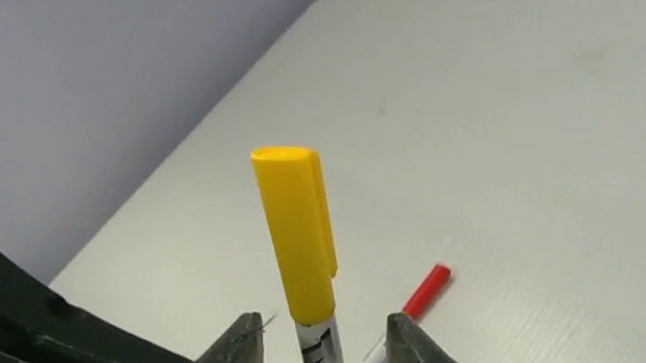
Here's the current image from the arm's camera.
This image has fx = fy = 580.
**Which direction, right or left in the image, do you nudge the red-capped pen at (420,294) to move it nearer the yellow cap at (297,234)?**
Left

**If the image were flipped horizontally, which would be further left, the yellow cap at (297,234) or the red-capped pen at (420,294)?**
The red-capped pen

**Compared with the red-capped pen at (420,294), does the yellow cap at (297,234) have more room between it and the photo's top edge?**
No

